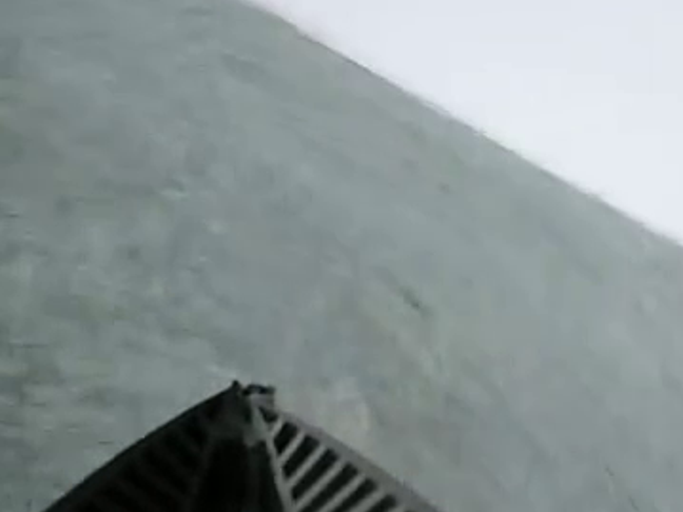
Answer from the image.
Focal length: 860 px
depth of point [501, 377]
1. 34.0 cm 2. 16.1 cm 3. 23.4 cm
1.
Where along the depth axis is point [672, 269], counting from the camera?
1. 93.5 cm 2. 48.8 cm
2.
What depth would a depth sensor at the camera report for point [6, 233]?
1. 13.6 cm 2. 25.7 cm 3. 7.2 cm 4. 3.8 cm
2.
